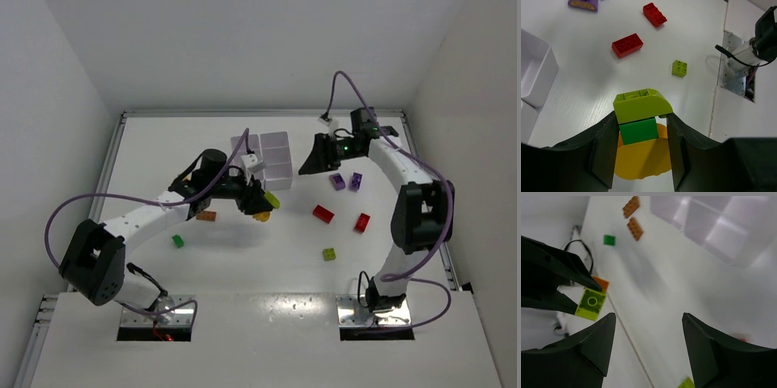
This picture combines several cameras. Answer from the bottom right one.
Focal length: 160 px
Input: Gripper pointing at the tray at 713,228 with under 50 millimetres of offset from its axis?
Output: No
Input: Give the along-axis distance from the fingertip plane to the tray at 713,228. No need to be exact. Write numbers in words.
Output: One hundred eighty-six millimetres
